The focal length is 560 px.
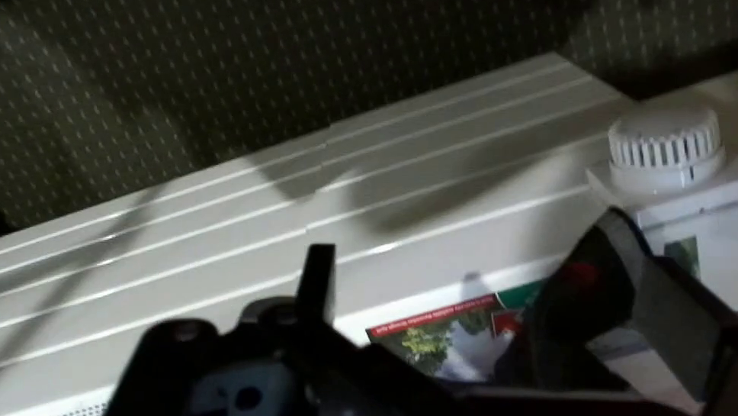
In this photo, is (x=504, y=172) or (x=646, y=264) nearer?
(x=646, y=264)

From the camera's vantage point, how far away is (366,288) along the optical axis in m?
0.373

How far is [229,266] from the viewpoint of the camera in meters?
0.487

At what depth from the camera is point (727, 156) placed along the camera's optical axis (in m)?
0.332

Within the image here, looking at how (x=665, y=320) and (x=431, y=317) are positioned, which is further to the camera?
(x=431, y=317)

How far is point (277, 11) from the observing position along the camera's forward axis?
83.0 cm

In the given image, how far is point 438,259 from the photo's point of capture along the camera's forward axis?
14.70 inches

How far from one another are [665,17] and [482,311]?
2.323 ft

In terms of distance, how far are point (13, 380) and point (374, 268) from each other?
0.310m

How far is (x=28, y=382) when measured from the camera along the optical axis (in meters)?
0.448

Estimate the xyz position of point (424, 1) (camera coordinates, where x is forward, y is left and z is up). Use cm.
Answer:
(82.3, -8.2, 30.5)

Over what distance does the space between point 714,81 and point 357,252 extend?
2.200 ft

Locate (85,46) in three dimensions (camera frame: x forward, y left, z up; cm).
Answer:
(85.8, 42.6, 24.3)

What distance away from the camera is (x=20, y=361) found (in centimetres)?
48.6

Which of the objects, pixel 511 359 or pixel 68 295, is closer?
pixel 511 359

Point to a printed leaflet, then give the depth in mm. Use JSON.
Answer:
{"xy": [427, 345], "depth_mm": 357}

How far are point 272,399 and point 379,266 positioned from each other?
0.278 m

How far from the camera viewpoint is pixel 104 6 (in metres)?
0.833

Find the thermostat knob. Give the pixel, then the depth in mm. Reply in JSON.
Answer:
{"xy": [666, 149], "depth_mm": 318}
